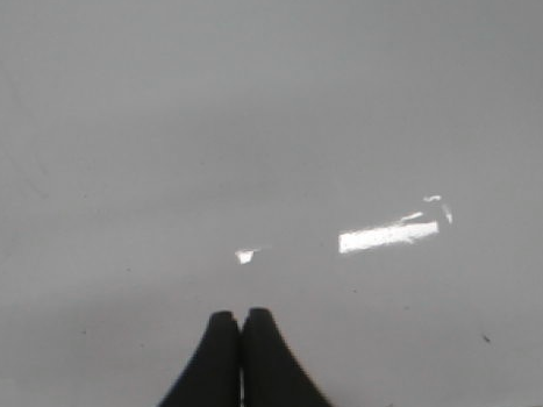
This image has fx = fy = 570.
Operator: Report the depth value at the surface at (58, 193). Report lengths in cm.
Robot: approximately 20.6 cm
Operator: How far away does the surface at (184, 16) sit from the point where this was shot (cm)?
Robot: approximately 20.3 cm
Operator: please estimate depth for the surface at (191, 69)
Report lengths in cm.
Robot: approximately 20.4 cm
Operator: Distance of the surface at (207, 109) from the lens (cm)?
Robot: approximately 20.4 cm
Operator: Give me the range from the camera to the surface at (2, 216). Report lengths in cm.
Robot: approximately 20.7 cm
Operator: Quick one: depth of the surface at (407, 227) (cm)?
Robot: approximately 20.2 cm
